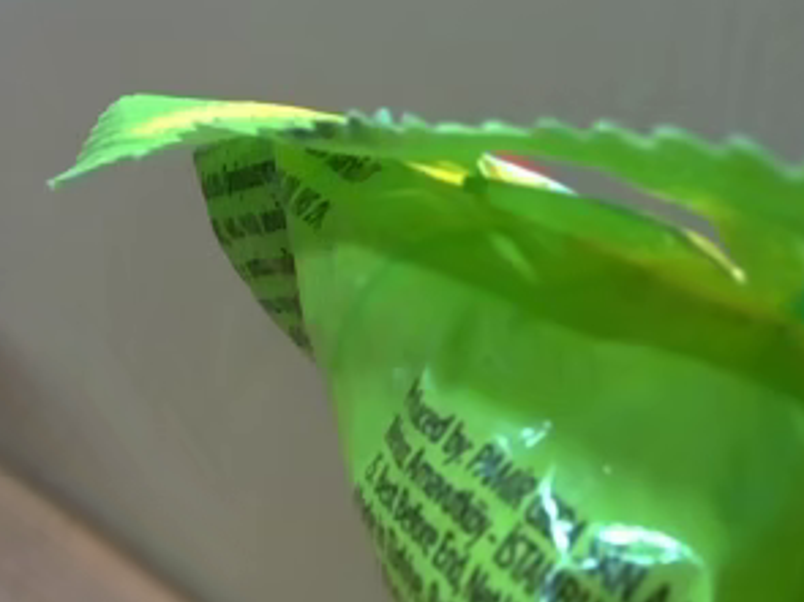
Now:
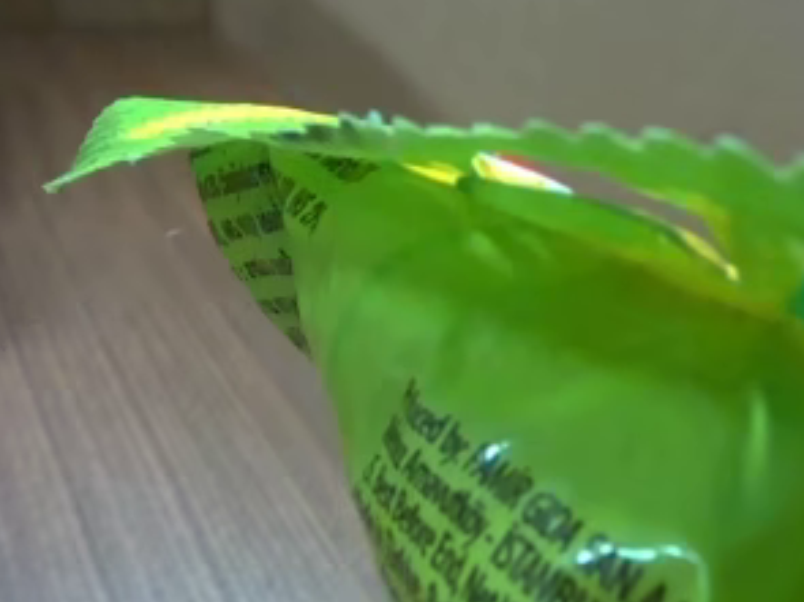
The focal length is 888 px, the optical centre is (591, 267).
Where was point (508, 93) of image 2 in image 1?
[71, 326]
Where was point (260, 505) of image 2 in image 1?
out of view
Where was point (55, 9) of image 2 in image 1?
out of view
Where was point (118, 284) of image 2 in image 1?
out of view
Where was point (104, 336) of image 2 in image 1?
out of view
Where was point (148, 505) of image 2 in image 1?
out of view
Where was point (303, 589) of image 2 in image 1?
out of view
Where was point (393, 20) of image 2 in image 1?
out of view
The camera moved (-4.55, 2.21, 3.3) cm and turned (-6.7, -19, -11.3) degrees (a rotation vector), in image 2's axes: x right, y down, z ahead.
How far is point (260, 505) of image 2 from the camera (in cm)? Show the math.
In image 1: out of view, so can't triangulate
Depth by eye ≈ 27.2 cm
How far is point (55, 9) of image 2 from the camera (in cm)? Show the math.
In image 1: out of view, so can't triangulate
Depth by eye ≈ 65.8 cm
